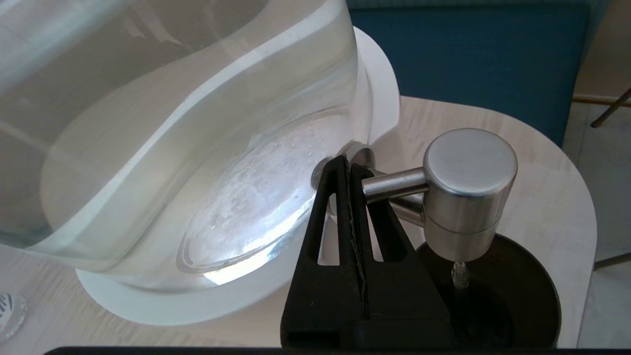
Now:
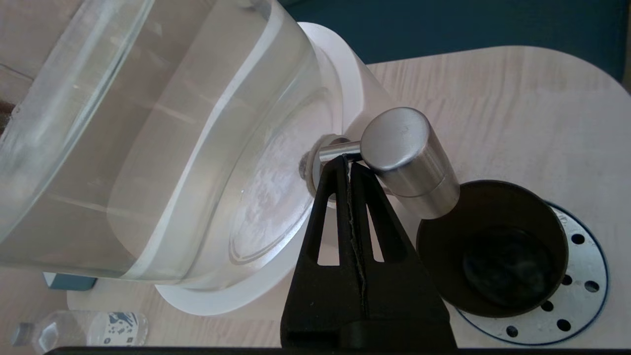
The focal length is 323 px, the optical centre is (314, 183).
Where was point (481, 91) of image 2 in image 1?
hidden
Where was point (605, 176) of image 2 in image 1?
[555, 250]
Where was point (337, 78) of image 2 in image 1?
[370, 85]
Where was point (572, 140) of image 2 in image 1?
[533, 210]
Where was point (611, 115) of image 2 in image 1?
[567, 196]
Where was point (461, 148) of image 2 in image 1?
hidden
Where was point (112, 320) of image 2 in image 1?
out of view
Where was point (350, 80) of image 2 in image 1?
[384, 92]
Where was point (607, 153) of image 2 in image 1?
[560, 229]
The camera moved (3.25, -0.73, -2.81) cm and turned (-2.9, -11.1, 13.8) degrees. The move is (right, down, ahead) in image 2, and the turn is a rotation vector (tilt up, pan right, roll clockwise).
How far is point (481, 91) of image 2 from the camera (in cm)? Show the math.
In image 1: hidden, so can't triangulate
Estimated depth ≈ 36.9 cm
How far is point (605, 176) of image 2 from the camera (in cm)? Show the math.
In image 1: (555, 250)
Lens distortion: small
Without the rotation = (555, 250) rotated by (2.9, 11.1, -13.8) degrees = (678, 166)
Shift in x = 678 - 605 = 73 px
Pixels from centre = 678 - 314 = 364 px
Depth = (focal length * move right - pixels from centre * move ahead) / shift = (323 * 3.25 - 364 * (-2.81)) / 73 = (1049.75 - (-1022.84)) / 73 = 2072.59 / 73 = 28.4 cm
